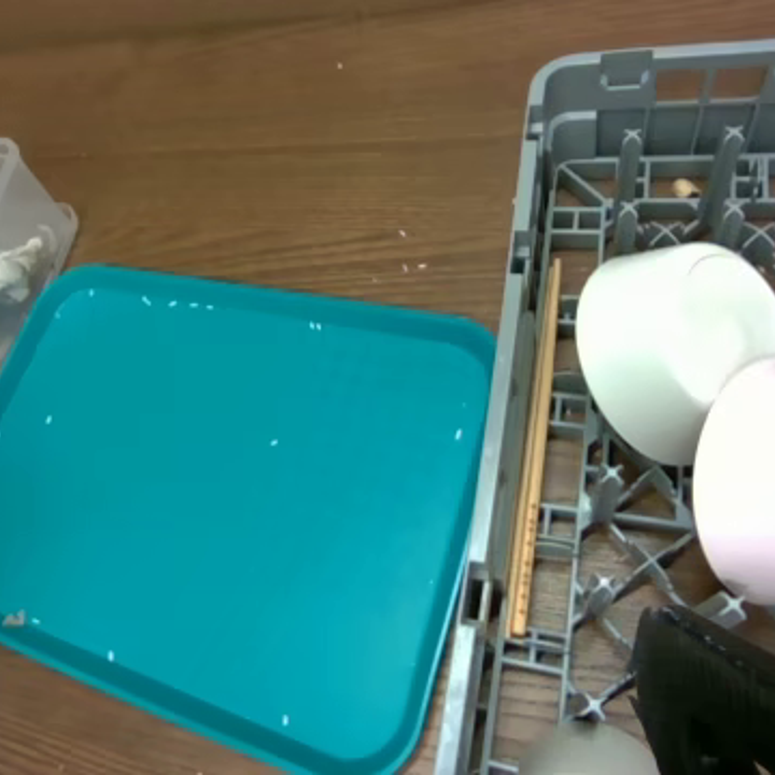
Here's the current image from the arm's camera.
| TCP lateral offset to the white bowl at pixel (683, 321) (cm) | right 17.5 |
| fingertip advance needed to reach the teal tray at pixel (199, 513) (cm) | 33.9 |
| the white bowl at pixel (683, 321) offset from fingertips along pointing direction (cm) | 23.7 |
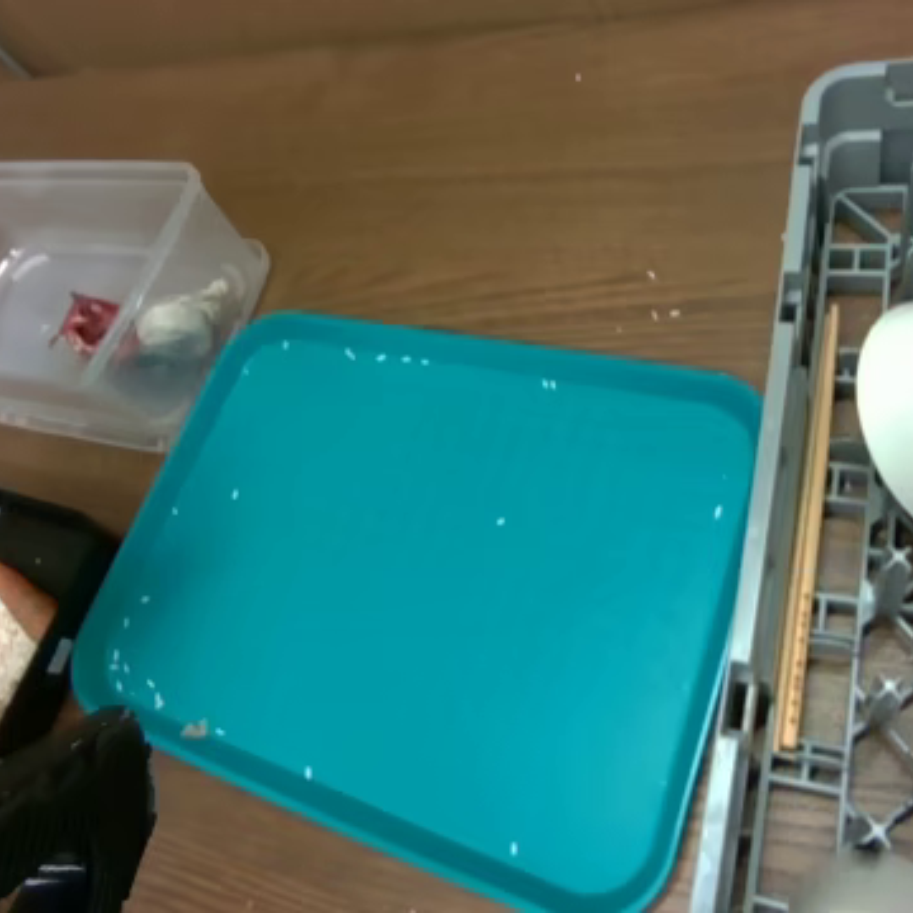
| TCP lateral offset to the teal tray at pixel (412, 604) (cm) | left 7.8 |
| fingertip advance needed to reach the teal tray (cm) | 33.9 |
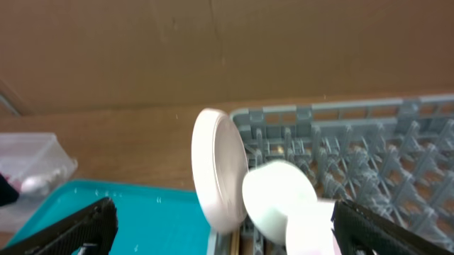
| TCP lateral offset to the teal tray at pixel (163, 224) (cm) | left 11.5 |
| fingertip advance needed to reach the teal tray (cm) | 23.7 |
